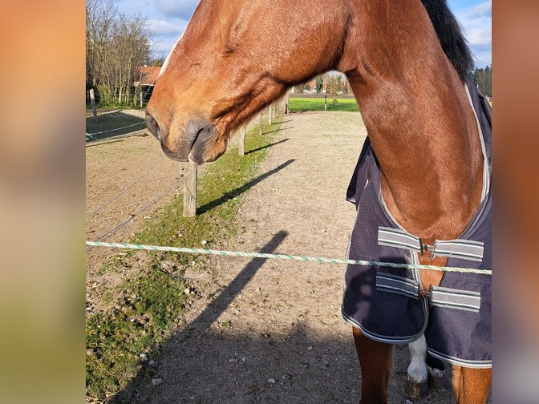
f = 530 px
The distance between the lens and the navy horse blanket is 4 ft.
